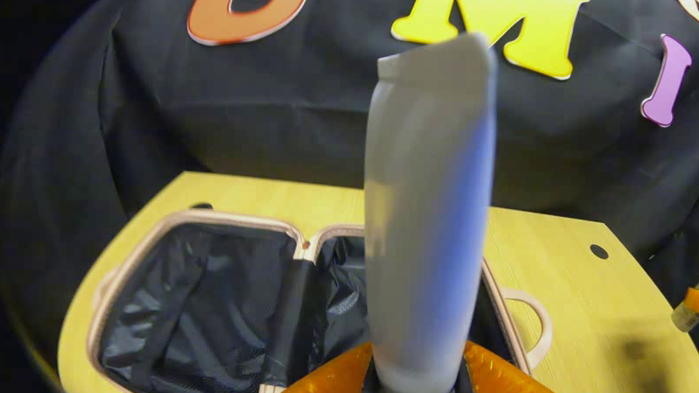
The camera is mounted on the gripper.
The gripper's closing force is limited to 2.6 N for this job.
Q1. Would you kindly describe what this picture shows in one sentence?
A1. A white tube is held upright in front of an open, black-lined case on a light wooden table, with colourful letters on a dark cloth behind it.

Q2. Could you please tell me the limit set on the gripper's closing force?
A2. 2.6 N

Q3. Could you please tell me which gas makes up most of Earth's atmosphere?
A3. Nitrogen

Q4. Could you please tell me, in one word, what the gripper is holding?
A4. Tube

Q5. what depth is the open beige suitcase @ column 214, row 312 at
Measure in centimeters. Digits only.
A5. 24.0

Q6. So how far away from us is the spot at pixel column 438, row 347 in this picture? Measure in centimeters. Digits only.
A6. 7.3

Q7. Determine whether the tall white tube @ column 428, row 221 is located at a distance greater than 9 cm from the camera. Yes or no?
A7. no

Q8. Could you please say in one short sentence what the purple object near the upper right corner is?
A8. It is a purple letter I.

